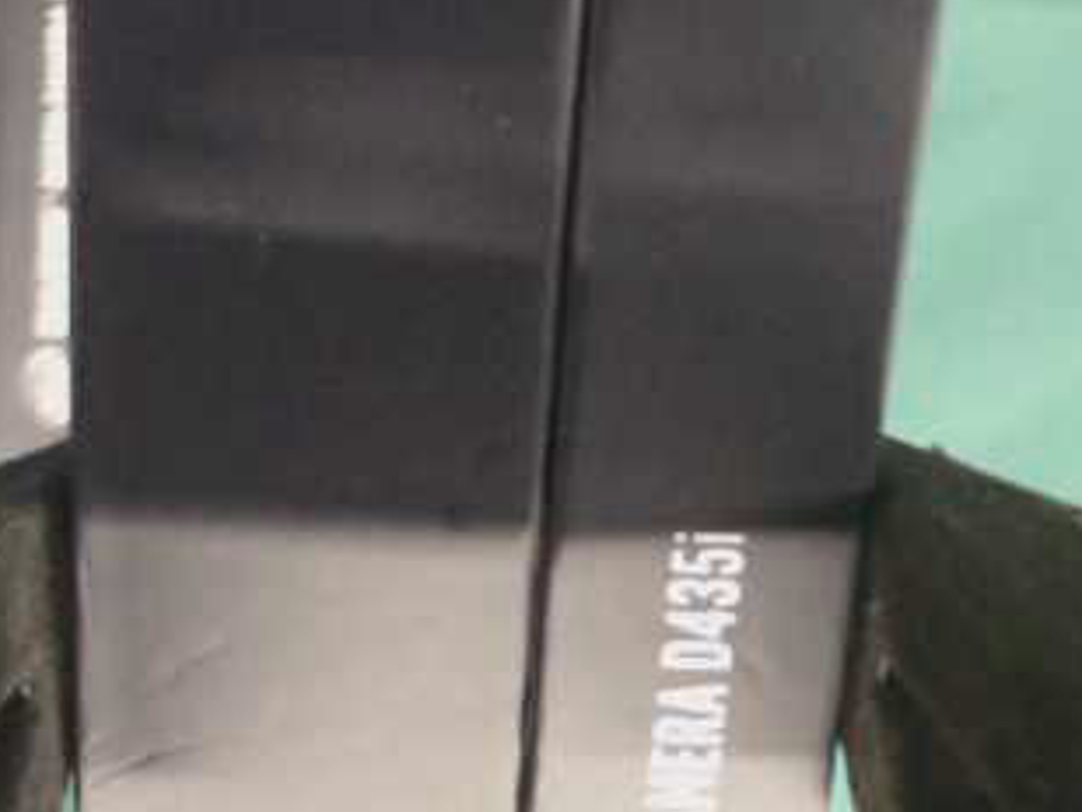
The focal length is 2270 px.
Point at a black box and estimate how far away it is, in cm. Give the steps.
Pixel: (519, 253)
Opposite edges: (75, 362), (887, 362)
Size in the image = 887 − 75 = 812 px
Real size ≈ 4.9 cm
Depth = focal length × real size ÷ size in the image = 2270 × 4.9 ÷ 812 = 13.7 cm
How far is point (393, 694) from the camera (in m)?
0.146
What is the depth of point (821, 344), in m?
0.137
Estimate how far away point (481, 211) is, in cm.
13.4
